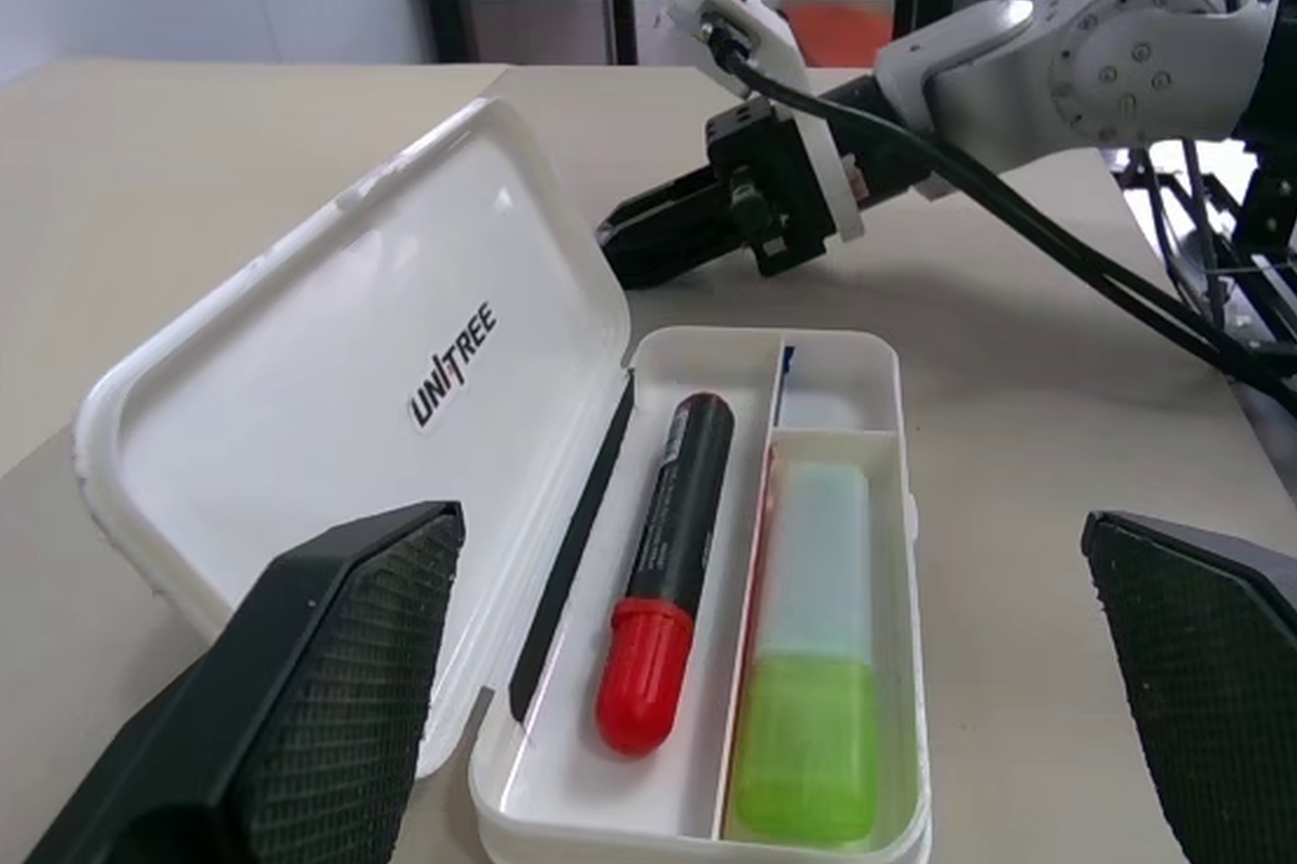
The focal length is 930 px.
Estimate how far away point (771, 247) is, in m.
0.345
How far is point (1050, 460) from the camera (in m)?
0.261
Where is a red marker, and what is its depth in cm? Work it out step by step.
Pixel: (663, 579)
Endpoints: (632, 567), (703, 581)
Size in the image = sqrt((703 - 632)^2 + (581 - 567)^2) = 72 px
Physical size ≈ 1.7 cm
Distance from the camera = focal length * physical size / size in the image = 930 * 1.7 / 72 = 22.0 cm
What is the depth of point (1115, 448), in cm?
26.4
